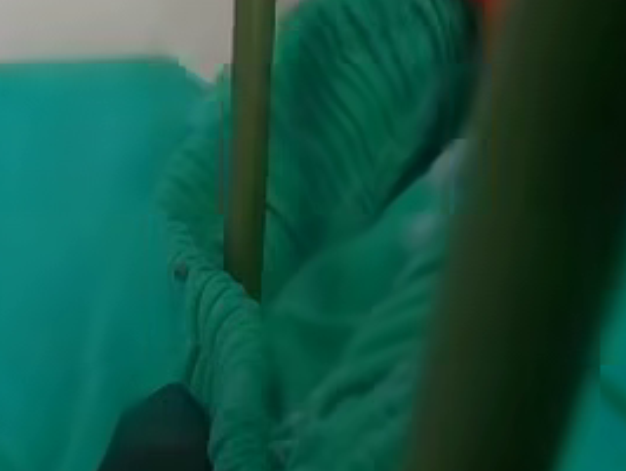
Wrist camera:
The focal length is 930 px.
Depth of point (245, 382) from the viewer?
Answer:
3.1 inches
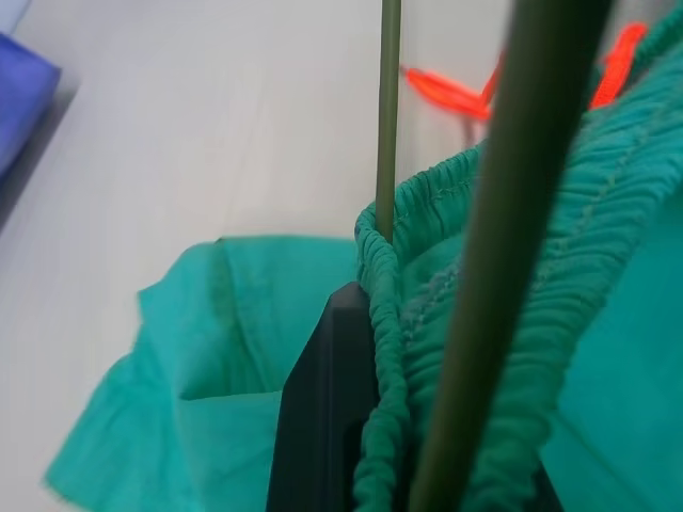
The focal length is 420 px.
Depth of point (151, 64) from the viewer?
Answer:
13.7 inches
